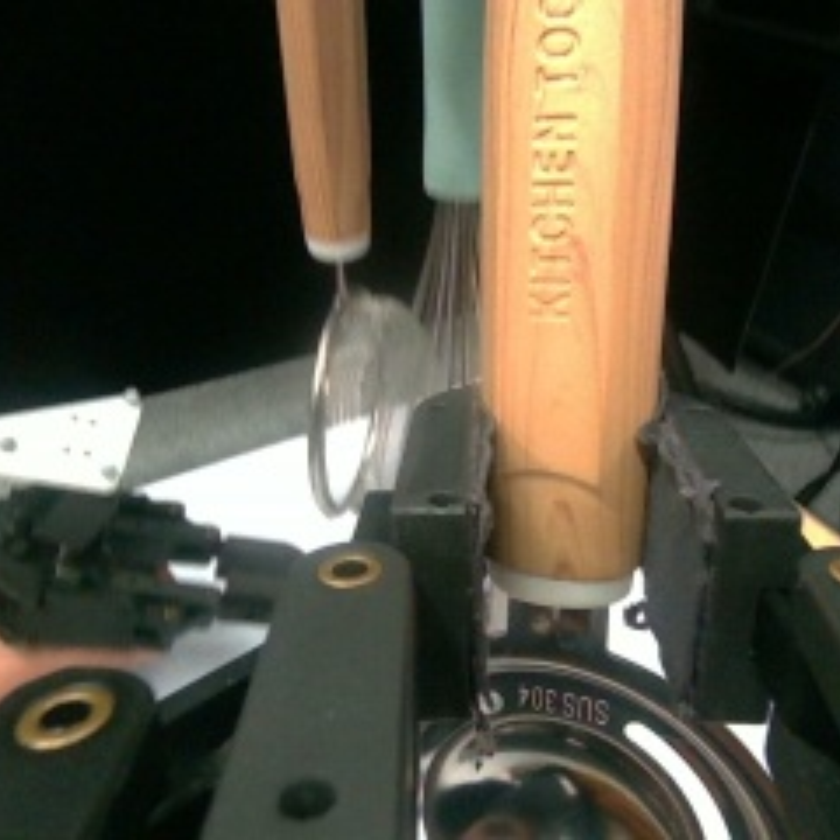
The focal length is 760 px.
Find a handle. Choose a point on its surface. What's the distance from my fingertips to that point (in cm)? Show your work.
Where the fingertips would meet: at (545, 463), depth: about 11.2 cm
Handle: at (582, 57), depth: about 8.6 cm
Ahead = object depth - fingertip depth = 8.6 - 11.2 = -2.6 cm
Right of the fingertips: about 0.2 cm
Down from the fingertips: about -4.8 cm
Total distance = sqrt(ahead^2 + right^2 + down^2) = sqrt((-2.6)^2 + 0.2^2 + (-4.8)^2) = 5.5 cm
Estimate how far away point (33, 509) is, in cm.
30.8
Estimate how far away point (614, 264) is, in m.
0.091
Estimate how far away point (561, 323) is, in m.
0.092
